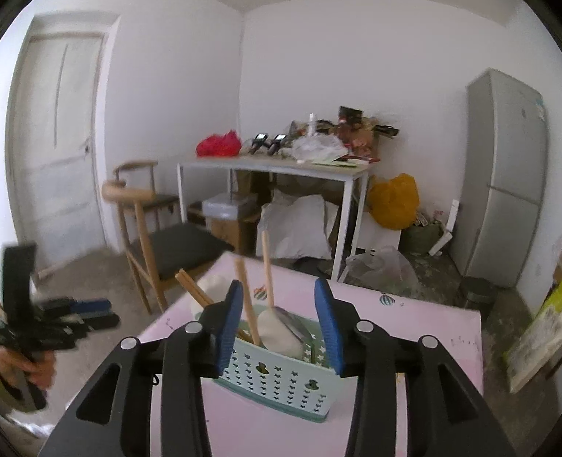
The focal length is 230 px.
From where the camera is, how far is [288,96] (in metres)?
2.052

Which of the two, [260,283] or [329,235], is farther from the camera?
[329,235]

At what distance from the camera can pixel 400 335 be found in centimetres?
36.3

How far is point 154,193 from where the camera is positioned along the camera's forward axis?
21.06 inches

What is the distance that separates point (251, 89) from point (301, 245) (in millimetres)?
1894

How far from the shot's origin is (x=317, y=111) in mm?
1966

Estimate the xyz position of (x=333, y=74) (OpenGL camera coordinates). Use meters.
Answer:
(0.518, 1.486, -1.775)

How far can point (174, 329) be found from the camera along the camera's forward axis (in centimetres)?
36.5

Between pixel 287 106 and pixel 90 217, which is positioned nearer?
pixel 90 217

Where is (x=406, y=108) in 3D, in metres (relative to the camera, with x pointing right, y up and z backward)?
(1.121, 1.071, -1.575)

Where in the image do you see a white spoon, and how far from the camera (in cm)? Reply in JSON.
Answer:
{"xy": [280, 331], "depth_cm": 20.6}

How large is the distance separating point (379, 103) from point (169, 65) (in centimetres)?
192.6

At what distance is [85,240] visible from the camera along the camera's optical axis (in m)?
1.383

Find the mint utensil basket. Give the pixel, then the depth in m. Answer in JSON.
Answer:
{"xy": [280, 373], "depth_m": 0.204}

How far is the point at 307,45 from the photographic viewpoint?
176.9cm

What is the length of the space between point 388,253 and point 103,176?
81.38 inches

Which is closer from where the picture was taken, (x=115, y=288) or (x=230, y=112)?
(x=115, y=288)

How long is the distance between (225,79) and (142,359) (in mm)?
2722

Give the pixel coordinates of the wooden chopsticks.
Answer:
(247,307)

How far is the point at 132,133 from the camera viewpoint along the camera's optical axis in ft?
4.564
